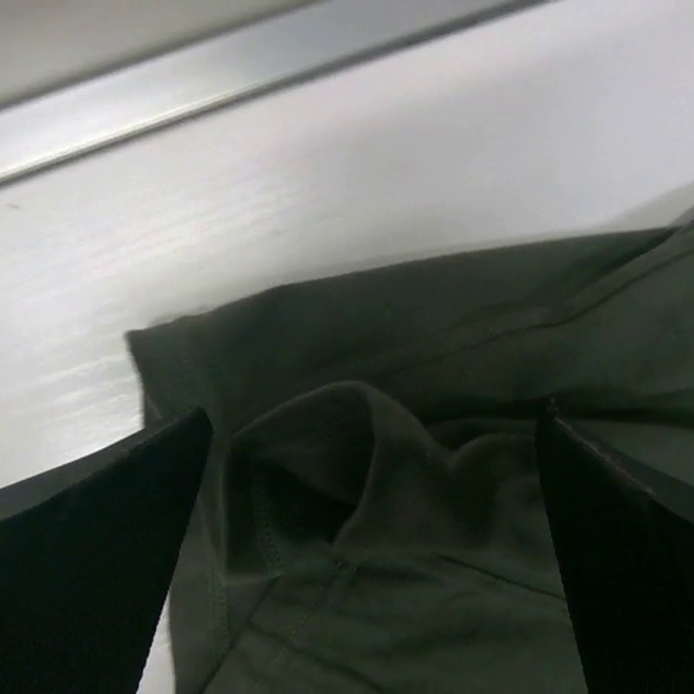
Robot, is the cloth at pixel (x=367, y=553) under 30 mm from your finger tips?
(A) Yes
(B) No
B
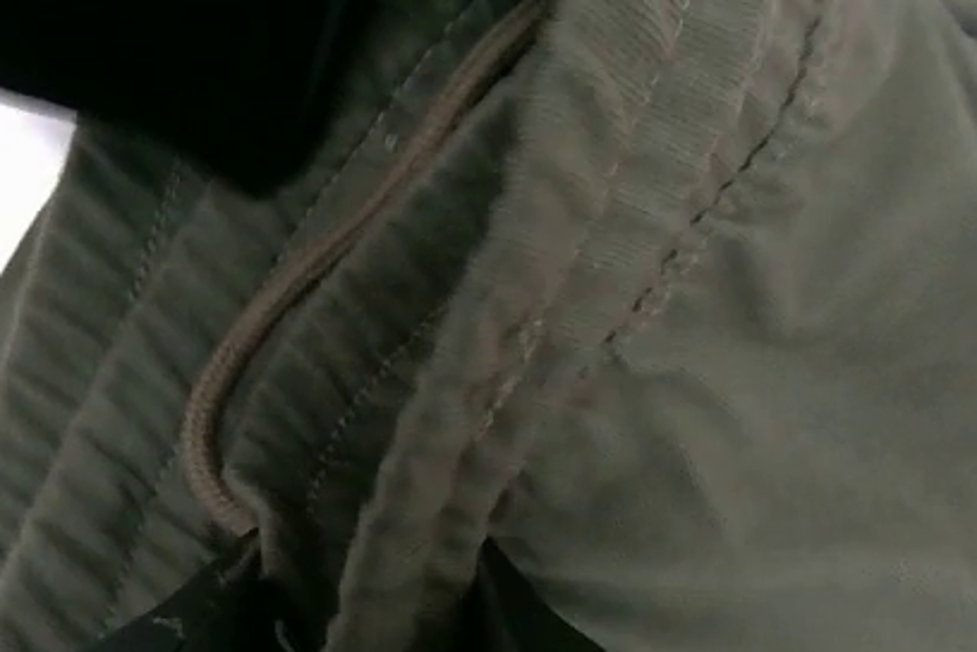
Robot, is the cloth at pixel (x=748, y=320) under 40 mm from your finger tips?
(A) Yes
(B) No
B
